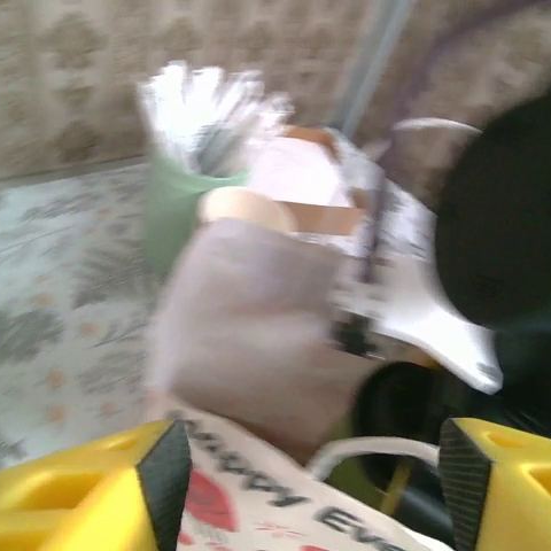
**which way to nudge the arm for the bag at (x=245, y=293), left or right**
Left, no doubt.

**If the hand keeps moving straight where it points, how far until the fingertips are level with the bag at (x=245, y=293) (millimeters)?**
I'd say 173 mm.

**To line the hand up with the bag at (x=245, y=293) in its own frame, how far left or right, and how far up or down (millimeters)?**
The gripper should go 40 mm left and 58 mm down.

